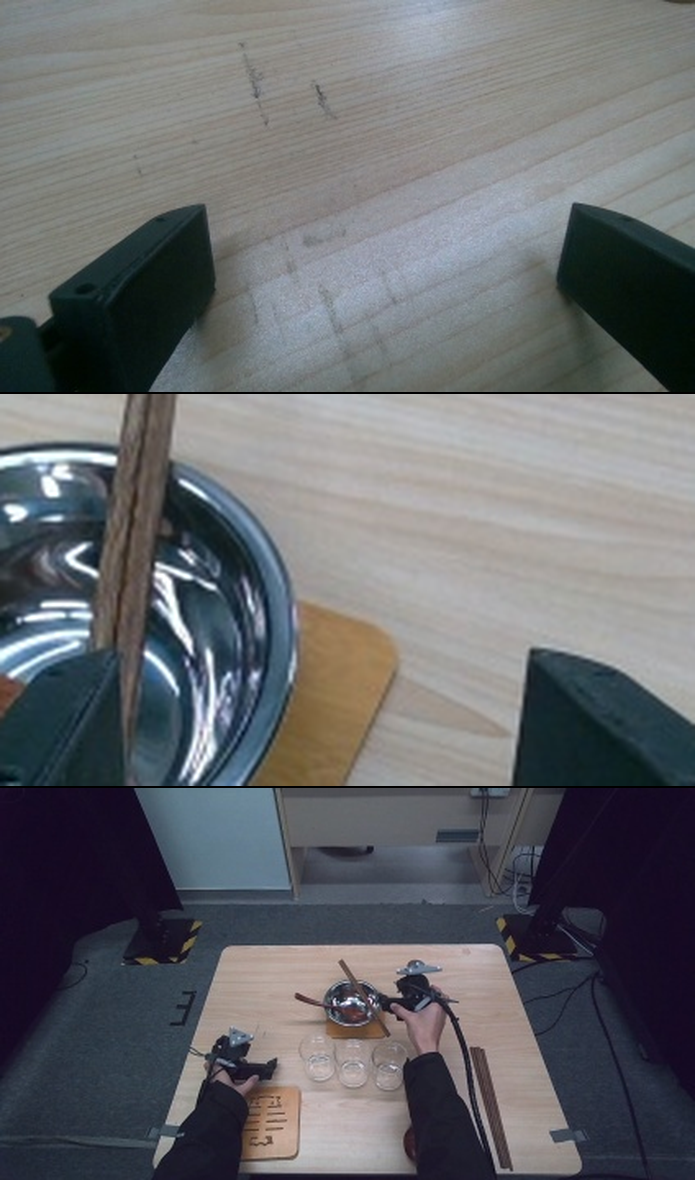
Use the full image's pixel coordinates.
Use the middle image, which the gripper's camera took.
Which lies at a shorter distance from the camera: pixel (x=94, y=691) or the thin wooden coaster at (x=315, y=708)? Pixel (x=94, y=691), it seems.
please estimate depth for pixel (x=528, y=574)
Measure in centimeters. 24 centimeters from the camera.
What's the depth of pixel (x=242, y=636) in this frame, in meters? The depth is 0.18 meters.
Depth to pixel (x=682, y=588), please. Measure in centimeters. Around 24 centimeters.
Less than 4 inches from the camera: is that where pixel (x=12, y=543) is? no
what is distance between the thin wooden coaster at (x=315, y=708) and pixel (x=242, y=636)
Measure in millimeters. Roughly 39 millimeters.
